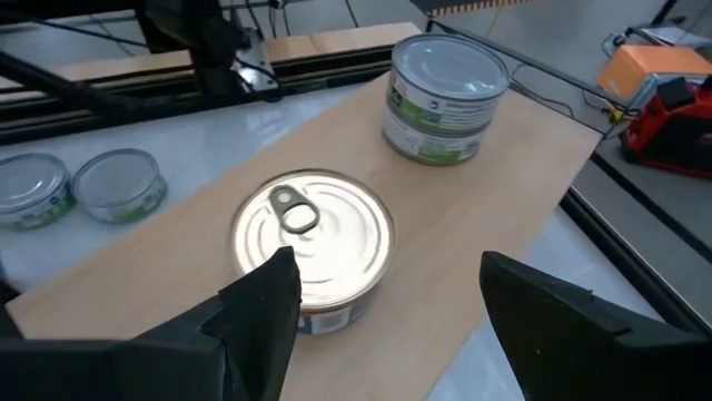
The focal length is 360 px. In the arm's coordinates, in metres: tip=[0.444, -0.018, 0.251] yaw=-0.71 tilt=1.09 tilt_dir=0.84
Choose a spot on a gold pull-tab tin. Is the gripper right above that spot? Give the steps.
Gold pull-tab tin: pixel (314, 247)
Where the gripper would land: (373, 369)
Error right in the image: about -0.032 m
Error up in the image: about 0.044 m
Image right, in the arm's axes = (cos(yaw), sin(yaw)) = (cos(-0.71), sin(-0.71)) = (0.758, -0.652)
Image up, in the arm's axes = (-sin(yaw), cos(yaw)) = (0.652, 0.758)
Move = error right * image right + error up * image up = -0.032 * (0.758, -0.652) + 0.044 * (0.652, 0.758) = (0.004, 0.054) m
New position = tip + move = (0.444, -0.018) + (0.004, 0.054) = (0.448, 0.036) m
Length of the move = sqrt(0.004^2 + 0.054^2) = 0.054 m
Lined up (within 0.02 m)? 0.054 >= 0.02, so no
